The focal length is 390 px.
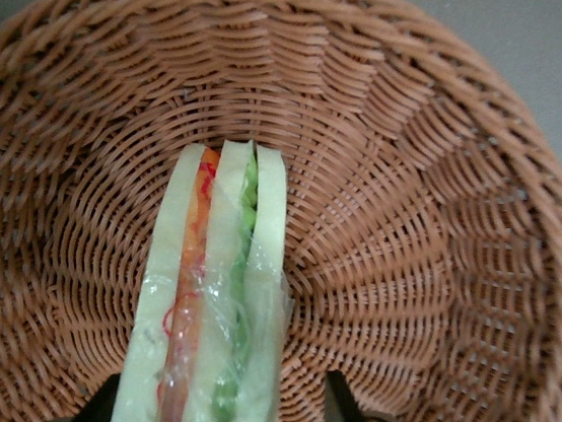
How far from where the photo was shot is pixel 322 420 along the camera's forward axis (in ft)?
0.690

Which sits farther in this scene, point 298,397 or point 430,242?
point 298,397

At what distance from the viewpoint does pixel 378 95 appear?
0.168 meters

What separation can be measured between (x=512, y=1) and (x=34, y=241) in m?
0.260

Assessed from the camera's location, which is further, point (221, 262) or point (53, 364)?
point (53, 364)

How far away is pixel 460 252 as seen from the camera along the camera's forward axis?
0.189 m

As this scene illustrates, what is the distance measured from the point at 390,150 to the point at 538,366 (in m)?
0.115

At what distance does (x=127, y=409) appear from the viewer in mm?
115

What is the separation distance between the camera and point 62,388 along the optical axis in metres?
0.210

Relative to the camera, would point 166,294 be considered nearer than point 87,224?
Yes

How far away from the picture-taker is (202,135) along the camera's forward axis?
0.191 m

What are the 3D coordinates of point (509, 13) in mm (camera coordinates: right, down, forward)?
(104, -89, 181)

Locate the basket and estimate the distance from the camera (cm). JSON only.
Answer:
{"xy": [431, 232], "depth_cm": 19.0}

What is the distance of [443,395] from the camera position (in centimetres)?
19.7

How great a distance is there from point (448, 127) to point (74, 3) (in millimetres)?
154

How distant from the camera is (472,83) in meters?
0.149

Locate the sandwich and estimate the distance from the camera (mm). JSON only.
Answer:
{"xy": [214, 313], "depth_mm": 132}

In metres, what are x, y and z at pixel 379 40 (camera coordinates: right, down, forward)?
(0.037, -0.064, 0.150)

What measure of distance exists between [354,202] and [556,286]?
3.59 inches
